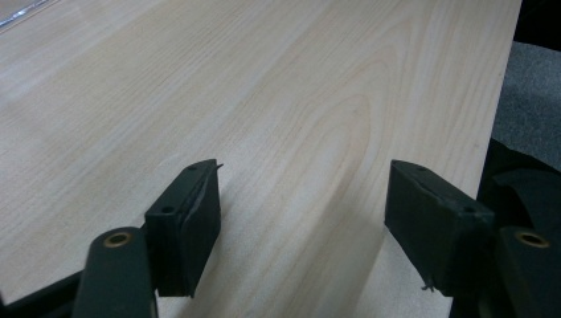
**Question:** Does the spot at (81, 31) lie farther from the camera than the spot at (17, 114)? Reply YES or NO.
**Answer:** YES

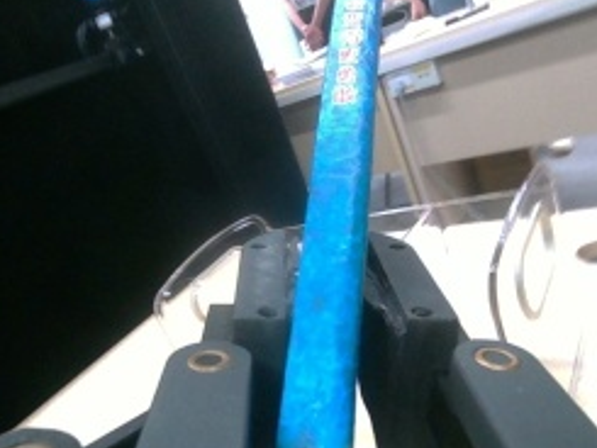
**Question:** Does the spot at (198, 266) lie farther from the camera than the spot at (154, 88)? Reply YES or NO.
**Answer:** NO

